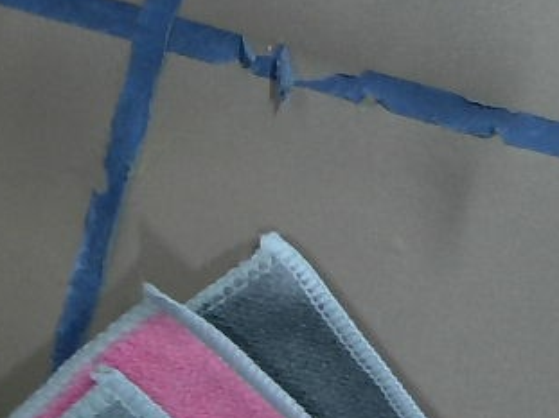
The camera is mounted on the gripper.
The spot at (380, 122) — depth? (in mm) 235
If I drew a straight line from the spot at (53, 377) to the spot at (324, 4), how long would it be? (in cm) 12.9
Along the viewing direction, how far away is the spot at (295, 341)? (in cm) 24.2
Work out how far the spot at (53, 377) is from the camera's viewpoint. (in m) 0.244
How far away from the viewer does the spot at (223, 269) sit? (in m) 0.241
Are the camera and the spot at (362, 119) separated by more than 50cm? no
